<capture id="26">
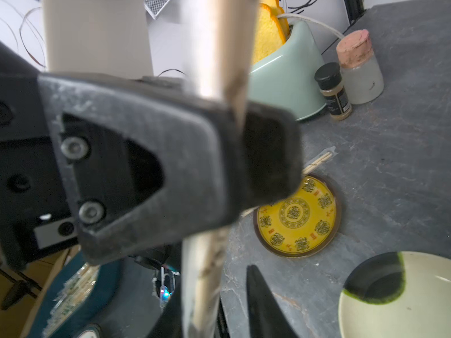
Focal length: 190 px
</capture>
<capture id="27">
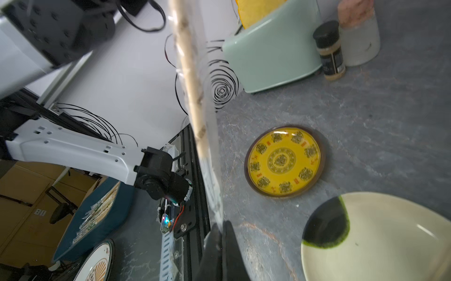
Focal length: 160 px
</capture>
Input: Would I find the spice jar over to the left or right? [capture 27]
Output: right
